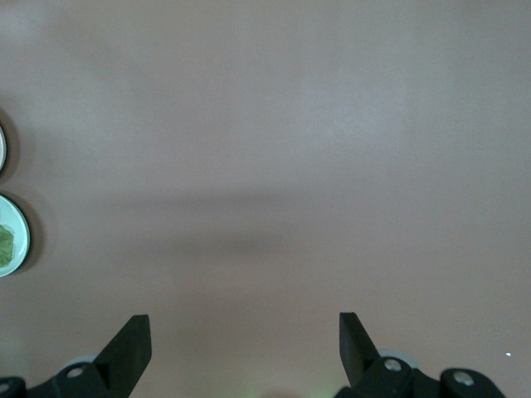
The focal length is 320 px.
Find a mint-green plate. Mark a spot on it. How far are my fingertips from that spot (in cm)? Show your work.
Where the fingertips would meet: at (246, 317), depth ≈ 16.4 cm
Mint-green plate: at (12, 217), depth ≈ 69.3 cm
Ahead = object depth - fingertip depth = 69.3 - 16.4 = 52.9 cm
Right of the fingertips ≈ -54.7 cm
Down from the fingertips ≈ -2.2 cm
Distance = √(ahead² + right² + down²) = √(52.9² + (-54.7)² + (-2.2)²) = 76.1 cm
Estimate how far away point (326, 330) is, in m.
0.685
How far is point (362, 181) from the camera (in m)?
0.631
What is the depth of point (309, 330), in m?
0.689
